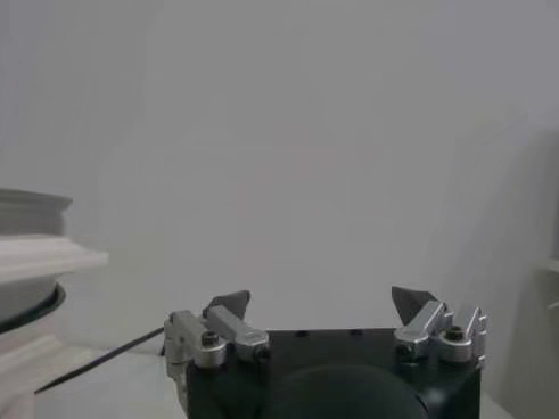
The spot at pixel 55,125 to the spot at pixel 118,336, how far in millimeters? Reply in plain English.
Approximately 310 mm.
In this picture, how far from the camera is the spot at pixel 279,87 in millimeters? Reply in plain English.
I'd say 562 mm.
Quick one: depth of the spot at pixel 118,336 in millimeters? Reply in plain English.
It's about 557 mm away.
